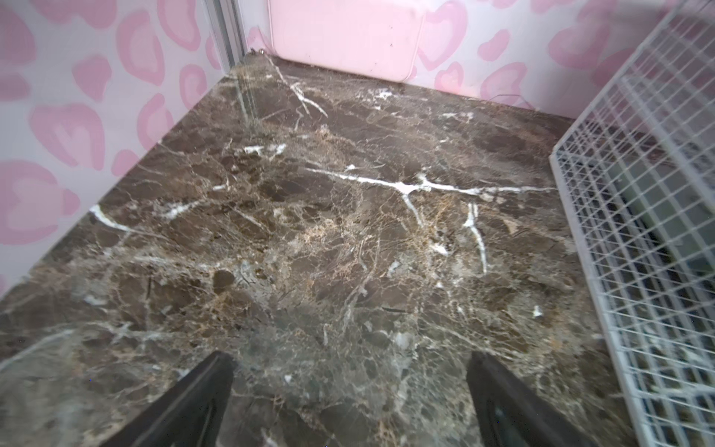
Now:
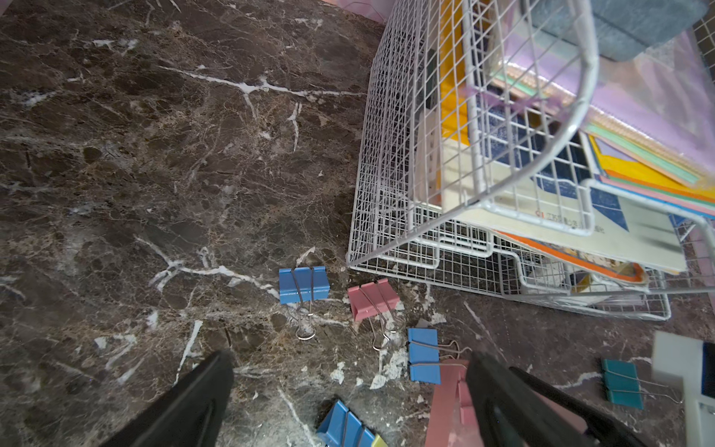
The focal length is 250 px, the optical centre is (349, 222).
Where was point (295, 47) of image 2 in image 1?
[450, 140]
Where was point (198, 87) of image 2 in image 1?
[349, 190]
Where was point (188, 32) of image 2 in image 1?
[335, 134]
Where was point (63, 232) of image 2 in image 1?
hidden
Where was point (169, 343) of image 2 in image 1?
out of view
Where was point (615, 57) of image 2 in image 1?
out of view
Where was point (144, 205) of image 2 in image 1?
[281, 367]
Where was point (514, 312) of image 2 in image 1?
out of view
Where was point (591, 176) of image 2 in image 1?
out of view
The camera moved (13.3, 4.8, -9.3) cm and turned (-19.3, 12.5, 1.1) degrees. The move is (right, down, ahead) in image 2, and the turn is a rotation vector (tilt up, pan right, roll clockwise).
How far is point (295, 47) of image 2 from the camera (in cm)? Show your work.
Same point in image 1: (450, 140)
Lens distortion: small, but non-square pixels can throw off triangulation
Depth ≈ 36.2 cm
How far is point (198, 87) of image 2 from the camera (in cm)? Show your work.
Same point in image 1: (349, 190)
Lens distortion: small, but non-square pixels can throw off triangulation
Depth ≈ 30.6 cm
